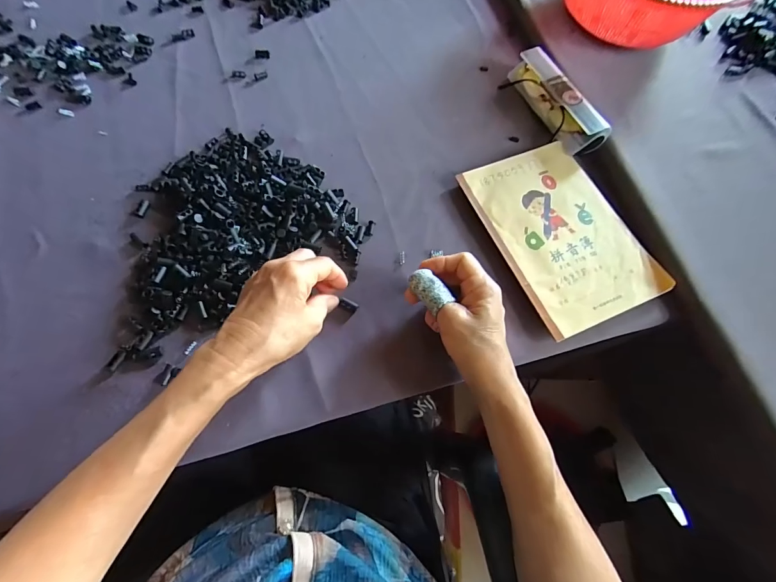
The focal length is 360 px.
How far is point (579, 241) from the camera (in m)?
0.387
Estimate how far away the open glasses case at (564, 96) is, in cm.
44.3
